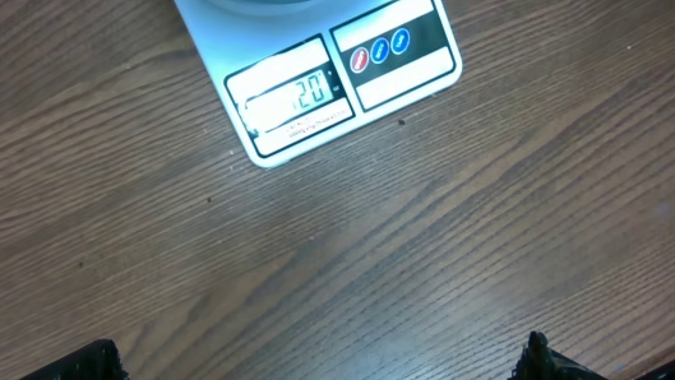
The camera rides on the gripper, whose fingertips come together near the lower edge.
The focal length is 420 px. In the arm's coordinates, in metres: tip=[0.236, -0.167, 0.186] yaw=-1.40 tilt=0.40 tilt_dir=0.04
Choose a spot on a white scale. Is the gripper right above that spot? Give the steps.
White scale: pixel (318, 68)
Where the gripper would land: (309, 249)
Error right in the image ≈ 0.003 m
Error up in the image ≈ 0.118 m
Image right, in the arm's axes = (cos(yaw), sin(yaw)) = (cos(-1.40), sin(-1.40)) = (0.170, -0.985)
Image up, in the arm's axes = (-sin(yaw), cos(yaw)) = (0.985, 0.170)
Move = error right · image right + error up · image up = 0.003 · (0.170, -0.985) + 0.118 · (0.985, 0.170) = (0.117, 0.017) m
Target = tip + move = (0.236, -0.167) + (0.117, 0.017) = (0.353, -0.150) m
Distance to move = √(0.117² + 0.017²) = 0.118 m
Lined up (within 0.02 m)? 0.118 ≥ 0.02, so no
